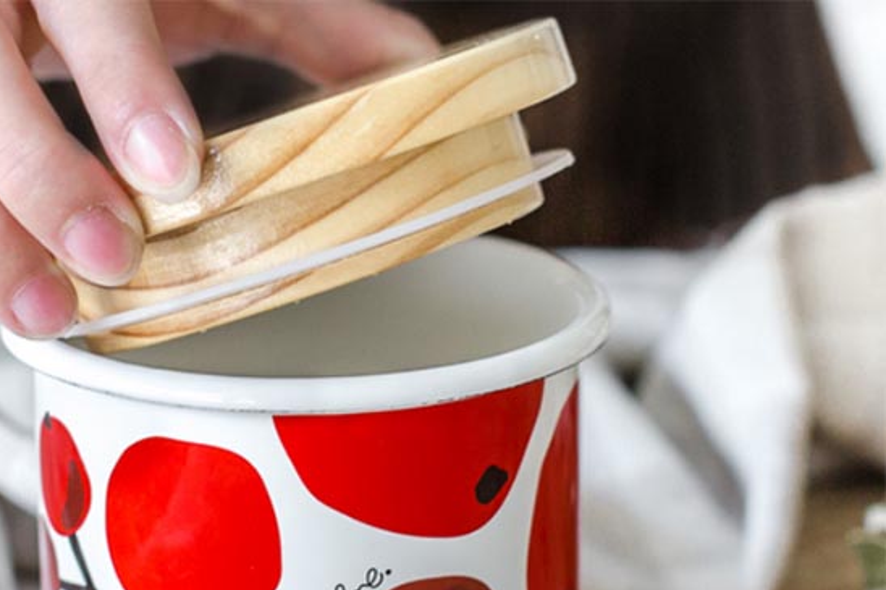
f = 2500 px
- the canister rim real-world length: 10.4 cm
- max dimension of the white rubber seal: 9.2 cm
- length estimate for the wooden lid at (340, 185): 9.4 cm
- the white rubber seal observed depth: 42.7 cm
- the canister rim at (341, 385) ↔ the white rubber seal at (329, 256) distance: 2.4 cm
